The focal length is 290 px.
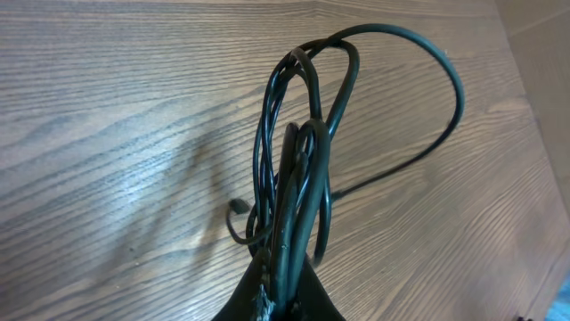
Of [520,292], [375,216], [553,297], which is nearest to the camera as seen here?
[375,216]

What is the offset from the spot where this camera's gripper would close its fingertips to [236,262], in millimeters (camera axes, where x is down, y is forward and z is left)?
(59, 169, 44)

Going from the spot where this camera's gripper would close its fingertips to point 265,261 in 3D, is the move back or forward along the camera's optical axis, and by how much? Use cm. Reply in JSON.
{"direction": "back", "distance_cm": 1.7}

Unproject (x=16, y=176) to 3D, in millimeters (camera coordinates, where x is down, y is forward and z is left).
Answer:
(10, 195, 183)

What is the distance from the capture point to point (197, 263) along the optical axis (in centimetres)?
24.6

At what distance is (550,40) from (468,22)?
0.23 meters

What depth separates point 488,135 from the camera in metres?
0.58

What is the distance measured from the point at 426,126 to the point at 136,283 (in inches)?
17.65

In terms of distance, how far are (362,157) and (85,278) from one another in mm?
309

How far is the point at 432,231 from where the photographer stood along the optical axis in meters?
0.43

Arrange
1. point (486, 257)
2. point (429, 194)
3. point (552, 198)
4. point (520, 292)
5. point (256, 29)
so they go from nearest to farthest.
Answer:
1. point (256, 29)
2. point (429, 194)
3. point (486, 257)
4. point (520, 292)
5. point (552, 198)

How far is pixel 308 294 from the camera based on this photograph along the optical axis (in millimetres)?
63

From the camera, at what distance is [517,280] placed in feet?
1.77

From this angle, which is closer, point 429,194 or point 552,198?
point 429,194

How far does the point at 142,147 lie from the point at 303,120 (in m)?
0.17

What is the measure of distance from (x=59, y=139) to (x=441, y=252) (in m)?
0.48

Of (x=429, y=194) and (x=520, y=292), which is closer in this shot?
(x=429, y=194)

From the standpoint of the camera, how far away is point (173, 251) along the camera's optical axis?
0.781 feet

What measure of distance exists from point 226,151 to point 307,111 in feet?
0.37

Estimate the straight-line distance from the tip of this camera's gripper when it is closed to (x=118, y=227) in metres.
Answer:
0.18

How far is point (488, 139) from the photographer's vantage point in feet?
1.89

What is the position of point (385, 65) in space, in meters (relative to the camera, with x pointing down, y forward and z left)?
(-0.145, 0.438, -0.151)

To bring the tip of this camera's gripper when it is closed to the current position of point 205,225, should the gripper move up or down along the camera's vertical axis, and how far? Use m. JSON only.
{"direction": "down", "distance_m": 0.023}

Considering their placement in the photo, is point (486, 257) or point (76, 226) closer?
point (76, 226)

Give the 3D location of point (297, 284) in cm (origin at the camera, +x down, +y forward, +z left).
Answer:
(2.9, 6.8, -0.3)

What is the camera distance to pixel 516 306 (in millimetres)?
519

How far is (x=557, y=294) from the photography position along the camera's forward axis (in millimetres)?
619
